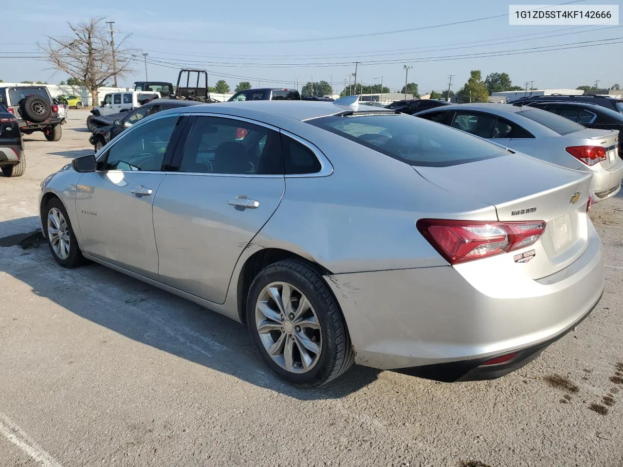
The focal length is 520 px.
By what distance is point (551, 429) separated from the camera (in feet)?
8.50

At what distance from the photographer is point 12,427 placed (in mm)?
2668

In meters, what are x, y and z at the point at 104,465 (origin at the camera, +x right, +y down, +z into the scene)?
(-0.95, 1.06, 2.39)

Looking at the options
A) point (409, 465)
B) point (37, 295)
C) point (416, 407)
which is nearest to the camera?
point (409, 465)

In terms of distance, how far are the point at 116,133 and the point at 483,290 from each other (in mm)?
11844

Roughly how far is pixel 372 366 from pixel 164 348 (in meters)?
1.54

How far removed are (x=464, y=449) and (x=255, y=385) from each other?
1.21 m

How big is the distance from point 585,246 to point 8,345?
372 cm

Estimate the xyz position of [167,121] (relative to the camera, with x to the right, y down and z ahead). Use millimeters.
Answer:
(-1099, -855, 3963)

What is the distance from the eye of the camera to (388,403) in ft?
9.36

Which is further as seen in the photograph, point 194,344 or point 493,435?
point 194,344

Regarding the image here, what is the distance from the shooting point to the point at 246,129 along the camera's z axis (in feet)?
11.2

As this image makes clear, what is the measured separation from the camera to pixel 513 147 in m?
6.84

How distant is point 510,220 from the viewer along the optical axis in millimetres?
2365

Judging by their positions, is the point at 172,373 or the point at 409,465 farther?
the point at 172,373

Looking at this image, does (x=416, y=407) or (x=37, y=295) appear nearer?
(x=416, y=407)

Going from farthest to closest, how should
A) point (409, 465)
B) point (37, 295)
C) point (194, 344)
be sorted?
point (37, 295) → point (194, 344) → point (409, 465)

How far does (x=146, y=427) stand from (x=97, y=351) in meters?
1.00

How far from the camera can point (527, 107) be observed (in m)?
7.48

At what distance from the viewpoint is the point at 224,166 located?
11.2 feet

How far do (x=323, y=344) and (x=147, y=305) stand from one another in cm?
200

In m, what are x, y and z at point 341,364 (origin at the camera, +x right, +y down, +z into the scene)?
(0.16, 0.70, 2.78)

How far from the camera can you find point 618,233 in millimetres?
6348
